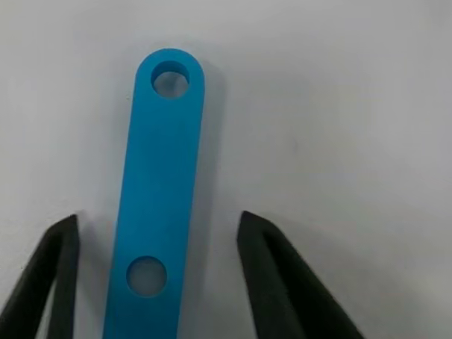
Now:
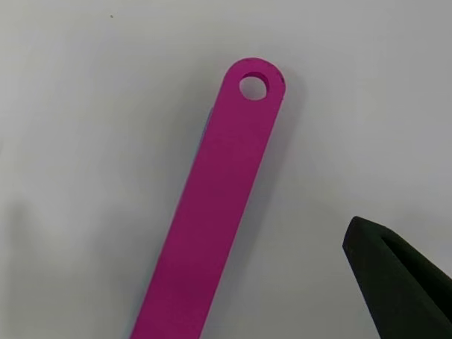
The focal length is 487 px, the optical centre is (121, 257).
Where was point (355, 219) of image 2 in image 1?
on the gripper
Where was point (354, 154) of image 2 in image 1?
out of view
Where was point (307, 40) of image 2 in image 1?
out of view
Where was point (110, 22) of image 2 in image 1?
out of view
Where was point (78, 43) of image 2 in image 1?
out of view
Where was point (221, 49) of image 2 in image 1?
out of view
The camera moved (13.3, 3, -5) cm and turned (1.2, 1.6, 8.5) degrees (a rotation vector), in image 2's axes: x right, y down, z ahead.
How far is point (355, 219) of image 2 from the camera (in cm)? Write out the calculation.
In image 1: it moves with the camera, so can't triangulate
Depth by eye ≈ 12.3 cm
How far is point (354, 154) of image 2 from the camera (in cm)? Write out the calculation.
In image 1: out of view, so can't triangulate
Depth by eye ≈ 16.6 cm
